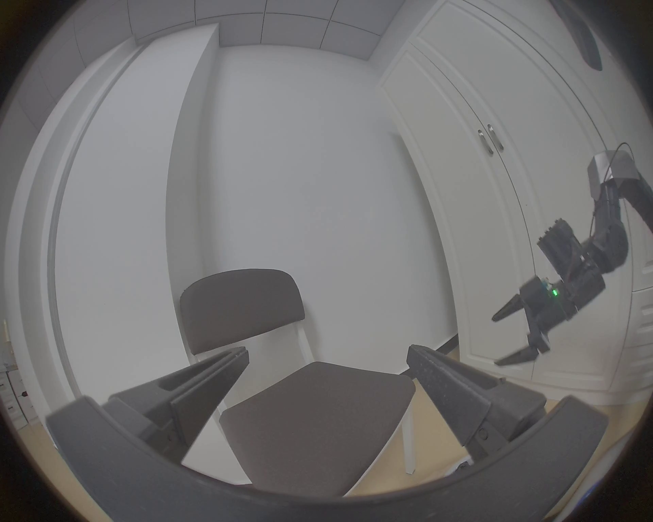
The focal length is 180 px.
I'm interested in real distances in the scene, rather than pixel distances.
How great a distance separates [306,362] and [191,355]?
382mm

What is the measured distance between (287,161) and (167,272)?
0.72 m

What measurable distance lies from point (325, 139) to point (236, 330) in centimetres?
103.4

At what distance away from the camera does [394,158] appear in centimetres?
103.4

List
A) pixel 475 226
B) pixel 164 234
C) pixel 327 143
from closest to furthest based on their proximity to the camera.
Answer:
1. pixel 164 234
2. pixel 475 226
3. pixel 327 143

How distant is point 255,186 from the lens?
2.419 feet

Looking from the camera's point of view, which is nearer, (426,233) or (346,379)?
(346,379)

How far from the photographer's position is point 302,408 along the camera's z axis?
328 millimetres

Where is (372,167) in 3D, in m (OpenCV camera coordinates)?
(0.277, -0.562, 0.960)

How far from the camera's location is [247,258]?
69.0cm

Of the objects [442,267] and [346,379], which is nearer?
[346,379]

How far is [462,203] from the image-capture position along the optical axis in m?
0.61

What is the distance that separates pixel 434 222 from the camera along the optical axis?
3.470ft

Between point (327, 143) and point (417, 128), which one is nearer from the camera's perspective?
point (417, 128)

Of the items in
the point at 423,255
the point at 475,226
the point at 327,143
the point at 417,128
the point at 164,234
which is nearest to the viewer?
the point at 164,234

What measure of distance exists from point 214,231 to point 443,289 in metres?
1.32

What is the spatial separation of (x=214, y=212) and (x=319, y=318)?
649mm

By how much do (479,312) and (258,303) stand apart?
0.90 meters

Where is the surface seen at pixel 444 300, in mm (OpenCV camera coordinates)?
(773, 254, 1003)

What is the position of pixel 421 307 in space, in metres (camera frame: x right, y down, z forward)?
(0.554, 0.266, 0.931)

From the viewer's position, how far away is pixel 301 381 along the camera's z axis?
0.45m

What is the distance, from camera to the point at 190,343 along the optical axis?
1.139 ft

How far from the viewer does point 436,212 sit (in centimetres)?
75.2
